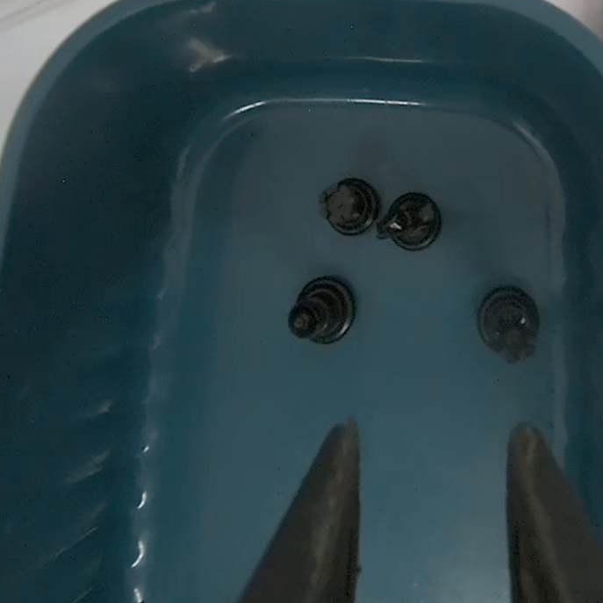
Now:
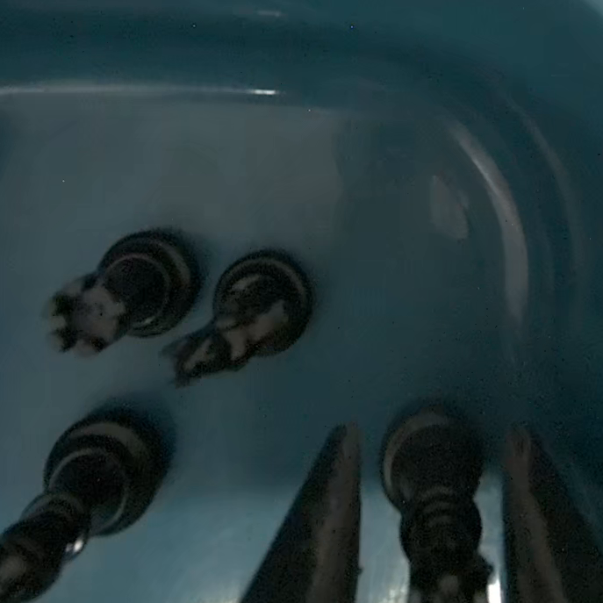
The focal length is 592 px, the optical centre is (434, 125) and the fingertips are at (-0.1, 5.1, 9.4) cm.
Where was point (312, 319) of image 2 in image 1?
[439, 230]
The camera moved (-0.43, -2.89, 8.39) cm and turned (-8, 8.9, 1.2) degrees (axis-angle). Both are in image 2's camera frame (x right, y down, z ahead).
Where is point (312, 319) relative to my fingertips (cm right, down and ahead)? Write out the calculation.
In image 1: (439, 230)
Lens distortion: small
Without the rotation = (439, 230) rotated by (8, -8.9, -1.2) degrees = (348, 148)
Shift in y = 148 - 319 = -171 px
Pixels from centre = 148 - 125 = 23 px
Depth = (focal length * move down - pixels from centre * move ahead) / shift = (592 * (-2.89) - 23 * 8.39) / (-171) = (-1710.88 - 192.97) / (-171) = -1903.85 / (-171) = 11.1 cm
Right of the camera ~ -2.3 cm
Down from the camera ~ 3.4 cm
From the fingertips = (right, down, depth) - fingertips = (-2.3, 3.4, 11.1) - (-0.1, 5.1, 9.4) = (-2.2, -1.7, 1.7) cm
Between the fingers? no
